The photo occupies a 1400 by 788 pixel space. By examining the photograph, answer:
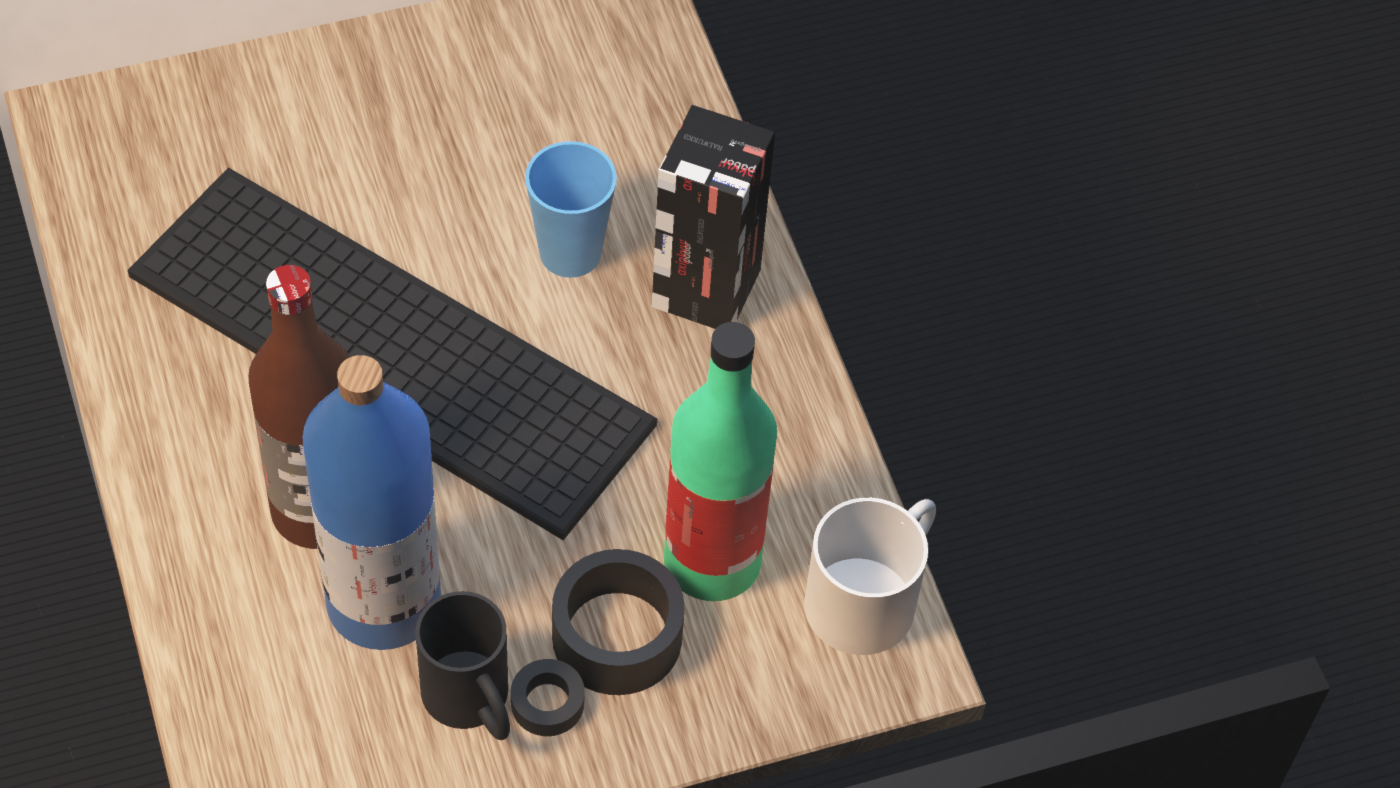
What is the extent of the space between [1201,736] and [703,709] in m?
0.656

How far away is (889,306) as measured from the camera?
3381 mm

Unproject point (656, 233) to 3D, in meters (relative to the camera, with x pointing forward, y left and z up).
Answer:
(2.205, 0.034, 0.127)

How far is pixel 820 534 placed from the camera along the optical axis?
82.22 inches

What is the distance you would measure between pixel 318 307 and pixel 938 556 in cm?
113.1

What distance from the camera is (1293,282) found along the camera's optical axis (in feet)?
11.244

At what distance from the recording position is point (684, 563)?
2111 millimetres

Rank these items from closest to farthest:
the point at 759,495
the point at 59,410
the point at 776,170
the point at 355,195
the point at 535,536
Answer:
the point at 759,495 < the point at 535,536 < the point at 355,195 < the point at 59,410 < the point at 776,170

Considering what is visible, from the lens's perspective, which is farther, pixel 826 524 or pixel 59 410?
pixel 59 410

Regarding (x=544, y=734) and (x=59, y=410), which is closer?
(x=544, y=734)

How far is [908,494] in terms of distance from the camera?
127.40 inches

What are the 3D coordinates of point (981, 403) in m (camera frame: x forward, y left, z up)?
(3.310, -0.334, -0.011)

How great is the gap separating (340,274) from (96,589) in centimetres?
98.1

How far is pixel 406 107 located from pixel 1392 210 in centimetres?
156.9

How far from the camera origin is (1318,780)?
10.032 ft

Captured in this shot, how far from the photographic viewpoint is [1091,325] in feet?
11.084

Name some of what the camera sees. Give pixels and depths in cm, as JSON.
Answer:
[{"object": "mug", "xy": [464, 662], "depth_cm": 210.1}]

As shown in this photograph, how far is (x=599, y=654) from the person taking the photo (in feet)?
6.759
